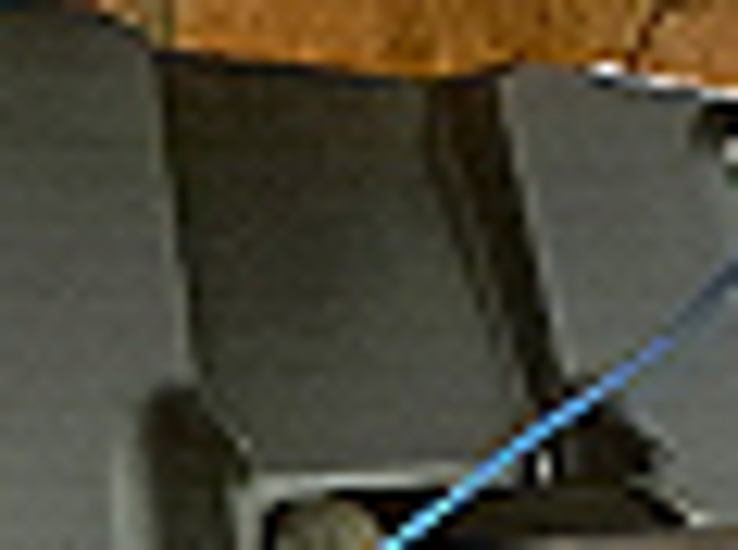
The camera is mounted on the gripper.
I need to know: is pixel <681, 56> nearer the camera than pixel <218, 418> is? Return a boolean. False
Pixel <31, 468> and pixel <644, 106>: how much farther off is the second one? 247 mm.
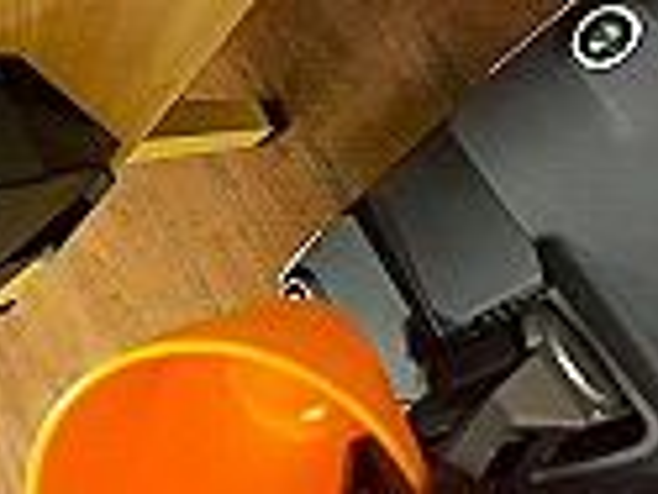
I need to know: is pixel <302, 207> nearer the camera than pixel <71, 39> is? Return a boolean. False
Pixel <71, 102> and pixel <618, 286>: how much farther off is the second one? 229 mm.
